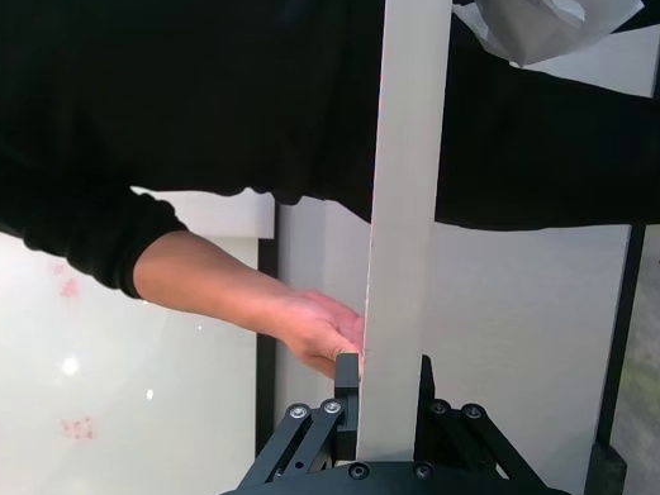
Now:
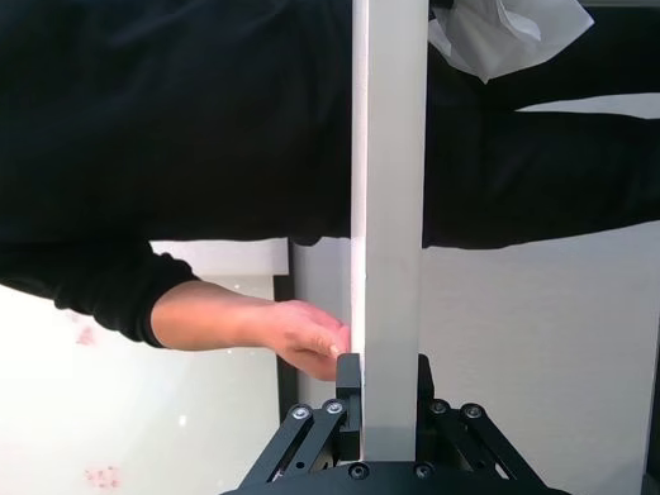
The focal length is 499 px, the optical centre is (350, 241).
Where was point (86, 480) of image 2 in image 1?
[62, 431]
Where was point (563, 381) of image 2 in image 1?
[525, 355]
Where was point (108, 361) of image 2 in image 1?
[89, 315]
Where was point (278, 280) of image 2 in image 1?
[262, 244]
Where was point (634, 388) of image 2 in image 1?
[589, 364]
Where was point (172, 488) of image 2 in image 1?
[147, 442]
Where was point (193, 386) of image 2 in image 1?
[172, 344]
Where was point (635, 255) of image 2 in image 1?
[599, 239]
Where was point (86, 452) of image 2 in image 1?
[63, 404]
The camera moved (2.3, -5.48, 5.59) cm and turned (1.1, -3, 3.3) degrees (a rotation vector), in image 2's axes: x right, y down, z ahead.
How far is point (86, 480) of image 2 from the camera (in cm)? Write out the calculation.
In image 1: (62, 431)
Lens distortion: small
With the camera's turn undone = (62, 431) rotated by (-1.1, 3, -3.3) degrees = (105, 452)
Parallax in y = 452 − 480 = -28 px
Pixels from centre = 452 − 241 = 211 px
Depth = (focal length × move down − pixels from centre × move ahead) / parallax = (499 × (-5.48) − 211 × 5.59) / (-28) = (-2734.52 − 1179.49) / (-28) = -3914.01 / (-28) = 139.8 cm
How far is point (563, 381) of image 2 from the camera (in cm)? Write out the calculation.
In image 1: (525, 355)
Lens distortion: small
With the camera's turn undone = (525, 355) rotated by (-1.1, 3, -3.3) degrees = (563, 356)
Parallax in y = 356 − 381 = -25 px
Pixels from centre = 356 − 241 = 115 px
Depth = (focal length × move down − pixels from centre × move ahead) / parallax = (499 × (-5.48) − 115 × 5.59) / (-25) = (-2734.52 − 642.85) / (-25) = -3377.37 / (-25) = 135.1 cm
